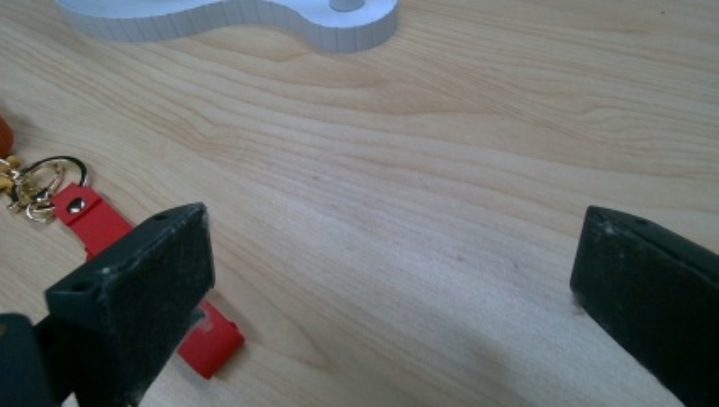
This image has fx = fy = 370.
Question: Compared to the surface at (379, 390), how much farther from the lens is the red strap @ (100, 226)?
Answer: ~3.0 cm

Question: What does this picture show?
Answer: It shows a light wood-grain surface seen between two dark gripper fingers, with a red strap on metal rings at the left and a pale, curvy-edged object at the top.

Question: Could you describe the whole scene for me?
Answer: Two dark gripper fingers reach in from the lower left and the right, over a light surface with wood grain. A red strap with gold-coloured metal rings lies on the left, partly hidden behind one finger, and a bit of something orange-brown shows at the left edge. At the top, a pale bluish-white object with a wavy outline and ridged sides is partly cut off by the frame.

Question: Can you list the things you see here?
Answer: Red strap with metal rings, pale curvy-edged object, dark gripper fingers, wooden surface, part of an orange-brown item

